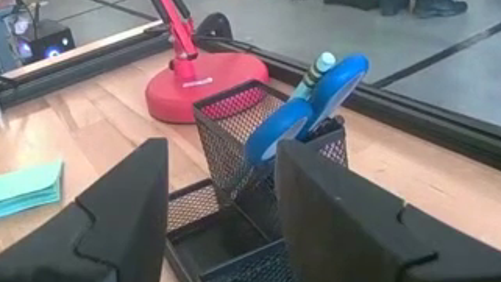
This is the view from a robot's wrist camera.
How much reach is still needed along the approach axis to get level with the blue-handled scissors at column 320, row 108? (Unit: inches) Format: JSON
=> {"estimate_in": 4.9}
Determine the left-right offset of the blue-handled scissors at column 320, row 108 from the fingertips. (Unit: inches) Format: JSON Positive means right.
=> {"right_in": 2.2}
